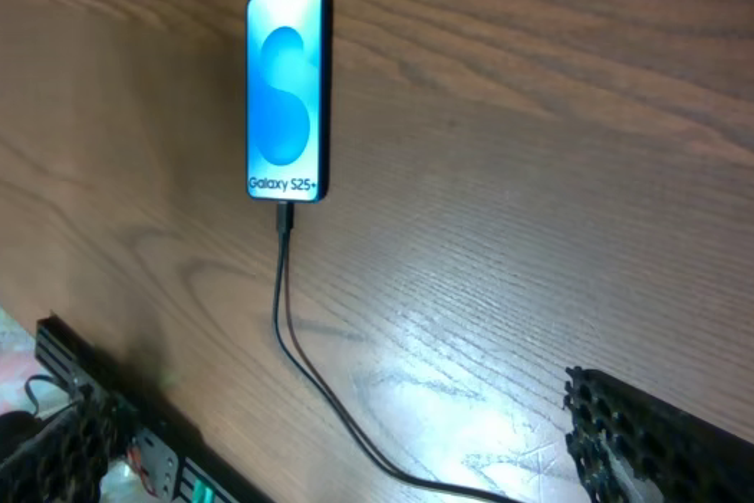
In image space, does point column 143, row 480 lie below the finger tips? yes
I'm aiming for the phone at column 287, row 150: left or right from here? left
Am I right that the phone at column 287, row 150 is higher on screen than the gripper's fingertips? yes
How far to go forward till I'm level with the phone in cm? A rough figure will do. 29cm
